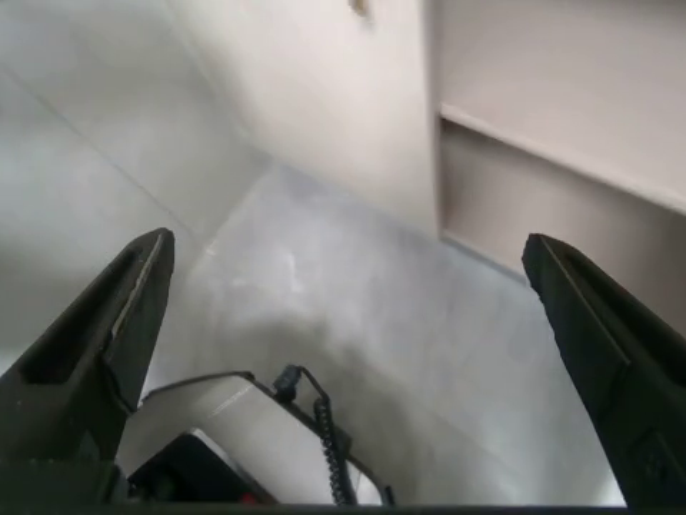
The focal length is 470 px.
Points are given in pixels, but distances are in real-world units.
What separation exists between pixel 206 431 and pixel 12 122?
499 mm

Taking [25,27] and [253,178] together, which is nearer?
[25,27]

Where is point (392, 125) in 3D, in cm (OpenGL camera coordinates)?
(5.4, 14.6, -52.1)

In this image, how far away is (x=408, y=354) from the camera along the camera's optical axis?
83.2 cm

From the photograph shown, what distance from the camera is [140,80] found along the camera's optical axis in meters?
0.713

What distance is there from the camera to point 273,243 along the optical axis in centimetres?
96.6

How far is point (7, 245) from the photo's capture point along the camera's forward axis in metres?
0.682

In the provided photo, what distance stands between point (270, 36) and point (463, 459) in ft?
2.239

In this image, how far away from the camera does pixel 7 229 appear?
0.672 metres

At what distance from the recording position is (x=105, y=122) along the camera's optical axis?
70.2 centimetres

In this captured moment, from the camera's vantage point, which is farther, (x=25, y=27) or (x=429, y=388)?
(x=429, y=388)

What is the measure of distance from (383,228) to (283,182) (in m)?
0.251

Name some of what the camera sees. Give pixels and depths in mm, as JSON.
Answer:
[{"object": "grey tiled floor", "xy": [336, 329], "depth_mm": 879}]

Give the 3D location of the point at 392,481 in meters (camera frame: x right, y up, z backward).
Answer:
(0.081, -0.372, -0.781)

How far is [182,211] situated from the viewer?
0.913 meters

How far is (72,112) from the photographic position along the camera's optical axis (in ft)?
2.160

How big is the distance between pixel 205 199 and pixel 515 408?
2.262 feet
